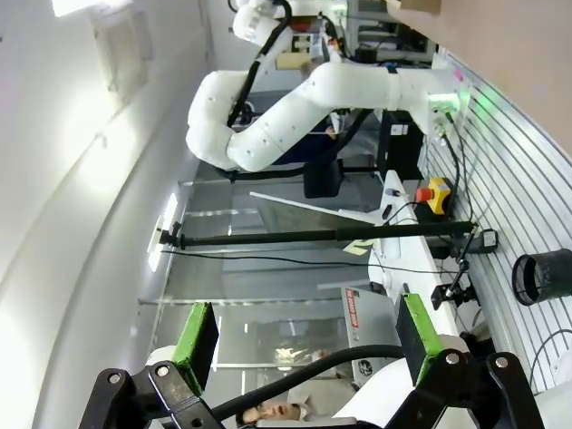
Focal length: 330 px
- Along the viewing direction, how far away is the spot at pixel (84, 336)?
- Its depth is about 184.9 cm.
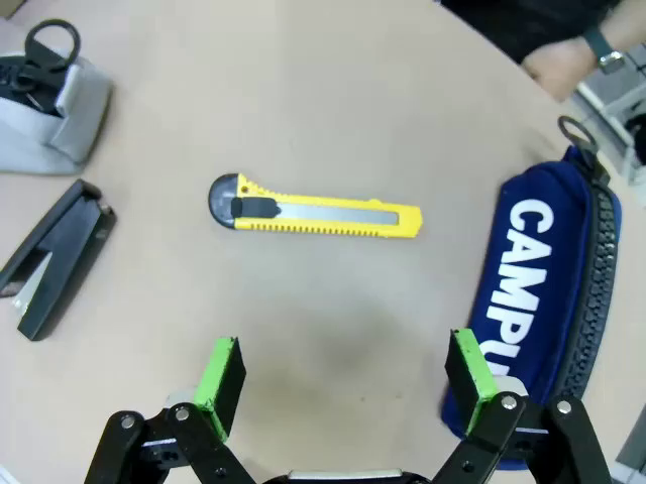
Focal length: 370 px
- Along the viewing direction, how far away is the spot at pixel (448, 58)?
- Its depth is about 27.8 cm.
